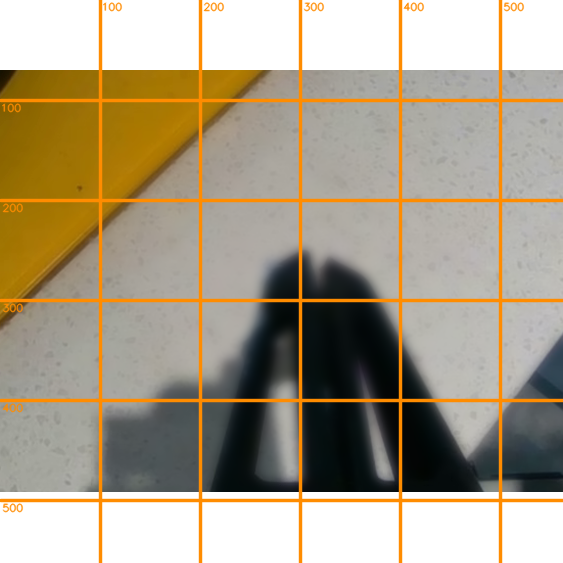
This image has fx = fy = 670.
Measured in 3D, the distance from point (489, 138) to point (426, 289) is 8.9 cm.
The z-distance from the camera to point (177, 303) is 30.5 cm.
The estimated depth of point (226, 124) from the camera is 34.0 cm.
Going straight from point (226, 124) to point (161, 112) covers 3.4 cm.
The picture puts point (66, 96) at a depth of 34.7 cm.
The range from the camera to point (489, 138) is 33.8 cm.
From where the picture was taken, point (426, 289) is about 30.9 cm away.
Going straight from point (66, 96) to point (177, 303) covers 13.1 cm.
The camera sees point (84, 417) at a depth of 28.6 cm.
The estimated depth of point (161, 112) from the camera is 34.2 cm.
